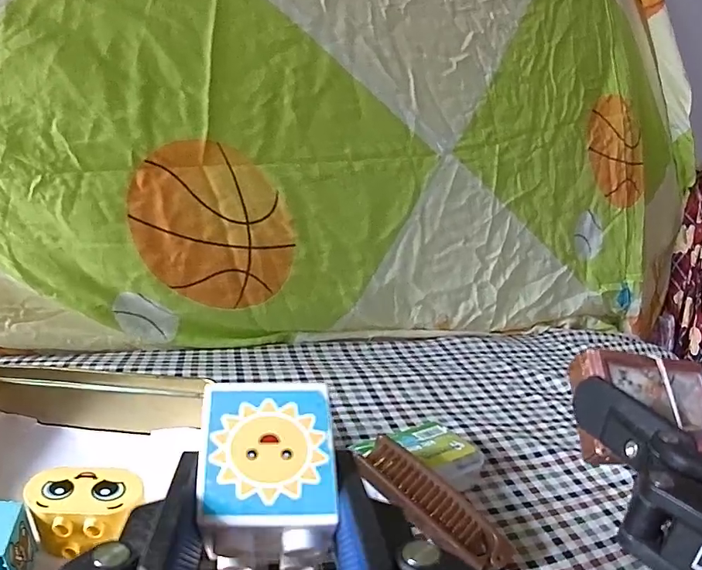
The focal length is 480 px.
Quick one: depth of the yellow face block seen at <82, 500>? About 17.3 cm.
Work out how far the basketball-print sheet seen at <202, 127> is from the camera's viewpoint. About 38.2 cm.
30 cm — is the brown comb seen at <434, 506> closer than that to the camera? Yep.
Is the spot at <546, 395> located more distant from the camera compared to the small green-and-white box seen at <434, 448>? Yep.
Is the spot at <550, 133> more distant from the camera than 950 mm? Nope.
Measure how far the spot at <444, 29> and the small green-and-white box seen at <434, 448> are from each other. About 41.6 cm.
